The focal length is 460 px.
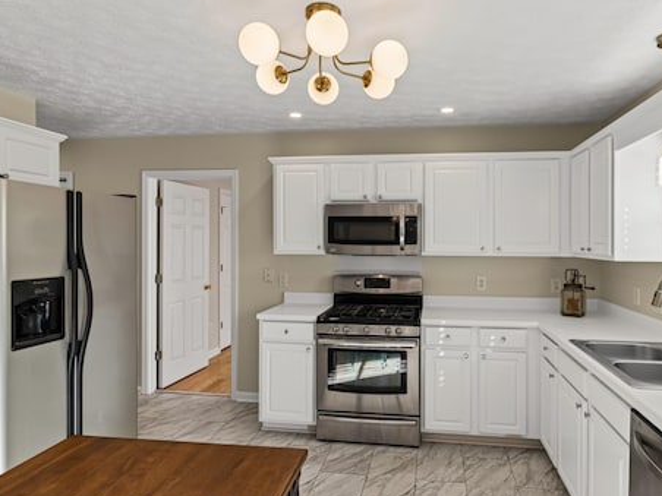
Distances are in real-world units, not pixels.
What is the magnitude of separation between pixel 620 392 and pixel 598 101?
7.15 ft

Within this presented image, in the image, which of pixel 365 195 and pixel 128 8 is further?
pixel 365 195

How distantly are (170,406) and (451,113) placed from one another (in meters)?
3.50

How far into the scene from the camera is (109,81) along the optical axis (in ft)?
9.77

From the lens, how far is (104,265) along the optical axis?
283 cm

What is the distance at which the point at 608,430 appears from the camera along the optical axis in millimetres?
1855

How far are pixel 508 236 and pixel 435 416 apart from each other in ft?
4.81

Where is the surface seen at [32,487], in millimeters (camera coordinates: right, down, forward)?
(-686, 560, 1183)

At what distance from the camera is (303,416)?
3.56 meters

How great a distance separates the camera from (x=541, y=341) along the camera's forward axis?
10.0 ft

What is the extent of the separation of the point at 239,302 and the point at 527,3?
133 inches

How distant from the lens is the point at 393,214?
3584mm

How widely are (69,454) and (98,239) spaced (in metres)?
1.64

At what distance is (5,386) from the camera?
2.27m

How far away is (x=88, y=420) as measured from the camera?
2.75 m

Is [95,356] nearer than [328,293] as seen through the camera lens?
Yes

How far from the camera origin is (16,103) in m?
3.35

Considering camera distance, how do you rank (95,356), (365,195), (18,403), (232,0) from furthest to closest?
(365,195) > (95,356) > (18,403) > (232,0)

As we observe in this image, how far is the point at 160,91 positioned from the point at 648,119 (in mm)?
2848

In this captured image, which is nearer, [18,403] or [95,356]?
[18,403]

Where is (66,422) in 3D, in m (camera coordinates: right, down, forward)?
(-1.34, 0.90, 2.58)

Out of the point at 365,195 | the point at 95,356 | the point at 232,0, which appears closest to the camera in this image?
the point at 232,0

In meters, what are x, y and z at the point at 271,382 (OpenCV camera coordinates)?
(-0.43, 1.03, 3.62)
